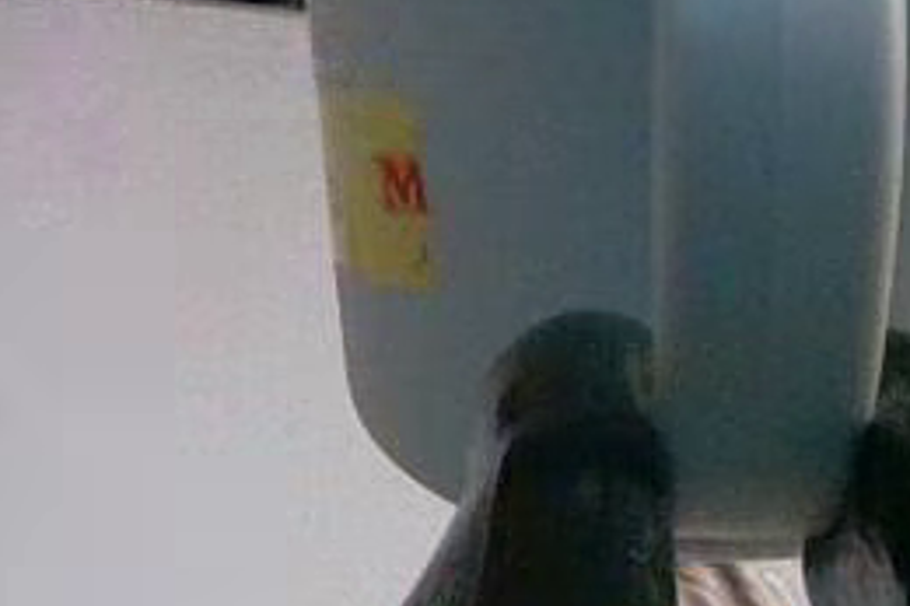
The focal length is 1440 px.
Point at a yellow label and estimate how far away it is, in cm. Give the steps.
Pixel: (379, 180)
Endpoints: (370, 93), (386, 285)
Span in the image = sqrt((386 - 370)**2 + (285 - 93)**2) = 193 px
Physical span ~ 1.8 cm
Depth = focal length * physical span / span in the image = 1440 * 1.8 / 193 = 13.4 cm
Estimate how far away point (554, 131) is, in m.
0.109
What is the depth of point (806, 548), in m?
0.096
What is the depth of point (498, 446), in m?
0.084
